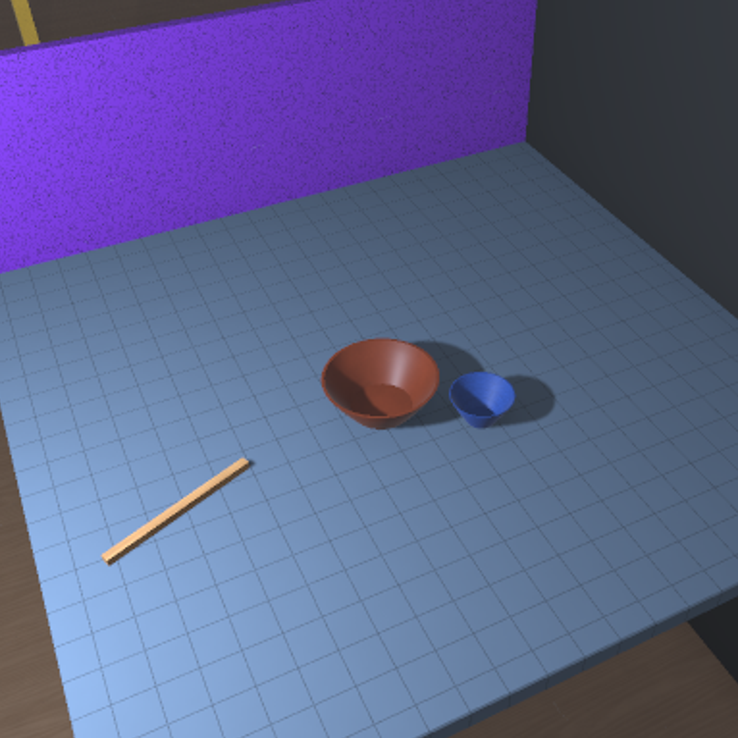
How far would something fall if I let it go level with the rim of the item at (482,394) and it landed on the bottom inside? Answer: 0.04m.
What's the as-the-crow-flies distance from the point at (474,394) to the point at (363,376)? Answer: 0.15m.
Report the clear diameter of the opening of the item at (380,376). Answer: 0.14m.
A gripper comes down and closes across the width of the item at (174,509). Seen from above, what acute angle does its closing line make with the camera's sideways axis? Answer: 47°.
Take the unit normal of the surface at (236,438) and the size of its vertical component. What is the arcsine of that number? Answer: 90°.
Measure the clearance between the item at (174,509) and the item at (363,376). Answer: 0.12m.
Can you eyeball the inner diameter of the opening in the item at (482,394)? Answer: 0.08m.
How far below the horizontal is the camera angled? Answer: 42°.
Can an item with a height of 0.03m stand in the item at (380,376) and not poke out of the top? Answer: Yep.
